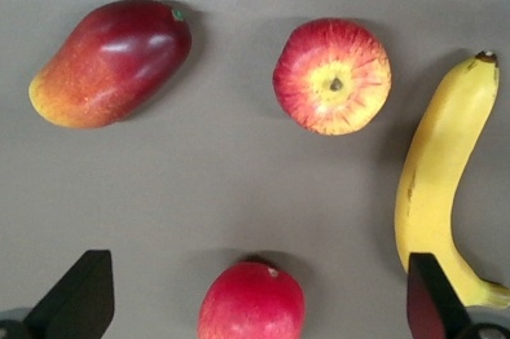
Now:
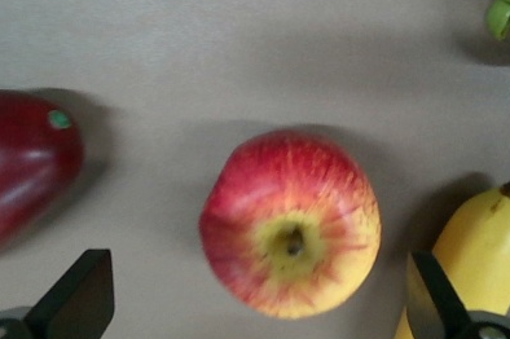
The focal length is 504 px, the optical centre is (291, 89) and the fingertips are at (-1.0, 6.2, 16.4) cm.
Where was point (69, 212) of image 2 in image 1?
[180, 85]
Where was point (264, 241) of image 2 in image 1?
[316, 82]
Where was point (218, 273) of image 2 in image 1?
[287, 105]
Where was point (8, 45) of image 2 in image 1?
out of view
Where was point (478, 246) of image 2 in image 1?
[458, 92]
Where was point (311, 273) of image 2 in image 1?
[346, 100]
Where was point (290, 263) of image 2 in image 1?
[333, 96]
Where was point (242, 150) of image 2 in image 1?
[300, 27]
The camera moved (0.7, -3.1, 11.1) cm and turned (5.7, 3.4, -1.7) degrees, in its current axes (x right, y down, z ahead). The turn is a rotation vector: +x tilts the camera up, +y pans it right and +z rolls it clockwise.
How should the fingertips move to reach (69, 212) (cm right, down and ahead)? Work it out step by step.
In image 1: (180, 85)
Lens distortion: small
Corrected for the turn = (180, 85) rotated by (-5.7, -3.4, 1.7) degrees = (147, 132)
Disparity in y = 132 − 212 = -80 px
Pixels from centre = 132 − 89 = 43 px
Depth = (focal length × move down − pixels from centre × move ahead) ÷ disparity = (504 × (-3.1) − 43 × 11.1) ÷ (-80) = (-1562.4 − 477.3) ÷ (-80) = -2039.7 ÷ (-80) = 25.5 cm
Right of the camera ≈ -11.4 cm
Down from the camera ≈ 6.3 cm
From the fingertips = (right, down, depth) − fingertips = (-11.4, 6.3, 25.5) − (-1.0, 6.2, 16.4) = (-10.4, 0.1, 9.1) cm
Is that point where the fingertips would close? no
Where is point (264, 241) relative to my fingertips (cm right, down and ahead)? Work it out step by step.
In image 1: (316, 82)
Lens distortion: small
Corrected for the turn = (316, 82) rotated by (-5.7, -3.4, 1.7) degrees = (286, 133)
Disparity in y = 133 − 241 = -108 px
Pixels from centre = 133 − 89 = 44 px
Depth = (focal length × move down − pixels from centre × move ahead) ÷ disparity = (504 × (-3.1) − 44 × 11.1) ÷ (-108) = (-1562.4 − 488.4) ÷ (-108) = -2050.8 ÷ (-108) = 19.0 cm
Right of the camera = (x − centre x) × depth ÷ focal length = (264 − 291) × 19.0 ÷ 504 = -1.0 cm
Down from the camera = (y − centre y) × depth ÷ focal length = (241 − 89) × 19.0 ÷ 504 = 5.7 cm
From the fingertips = (right, down, depth) − fingertips = (-1.0, 5.7, 19.0) − (-1.0, 6.2, 16.4) = (0.0, -0.5, 2.6) cm
Is that point where the fingertips would close? no
